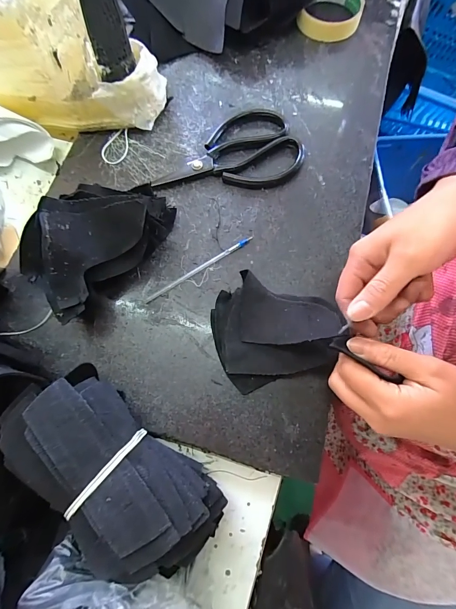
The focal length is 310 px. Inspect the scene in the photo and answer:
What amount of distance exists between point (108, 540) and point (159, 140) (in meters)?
0.379

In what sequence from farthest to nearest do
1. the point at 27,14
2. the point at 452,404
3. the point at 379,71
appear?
1. the point at 379,71
2. the point at 27,14
3. the point at 452,404

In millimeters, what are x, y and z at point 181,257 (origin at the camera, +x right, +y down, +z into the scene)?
(-48, -48, 323)

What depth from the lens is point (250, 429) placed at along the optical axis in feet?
0.899

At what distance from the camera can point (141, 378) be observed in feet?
0.945

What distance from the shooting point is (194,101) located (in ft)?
1.262

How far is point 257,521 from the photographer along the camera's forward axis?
0.875ft

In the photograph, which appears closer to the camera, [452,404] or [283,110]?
[452,404]

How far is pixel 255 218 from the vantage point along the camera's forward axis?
1.103 feet

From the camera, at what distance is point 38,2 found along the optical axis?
288mm

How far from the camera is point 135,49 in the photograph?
34.6 centimetres

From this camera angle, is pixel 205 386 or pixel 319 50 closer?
pixel 205 386

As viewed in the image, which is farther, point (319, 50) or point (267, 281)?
point (319, 50)

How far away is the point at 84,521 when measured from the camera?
199mm

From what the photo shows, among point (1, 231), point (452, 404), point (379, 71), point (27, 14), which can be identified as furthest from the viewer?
point (379, 71)

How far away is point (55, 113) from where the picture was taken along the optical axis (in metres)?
0.359

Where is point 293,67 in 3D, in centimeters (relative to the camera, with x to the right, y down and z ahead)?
(8.4, -30.2, 40.0)

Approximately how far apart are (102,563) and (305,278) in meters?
0.272

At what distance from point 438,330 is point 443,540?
0.798 feet

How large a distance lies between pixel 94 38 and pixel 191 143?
0.135 meters

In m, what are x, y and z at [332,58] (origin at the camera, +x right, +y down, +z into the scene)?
(0.137, -0.320, 0.409)

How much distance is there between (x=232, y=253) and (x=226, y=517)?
241 millimetres

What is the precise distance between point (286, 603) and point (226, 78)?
22.28 inches
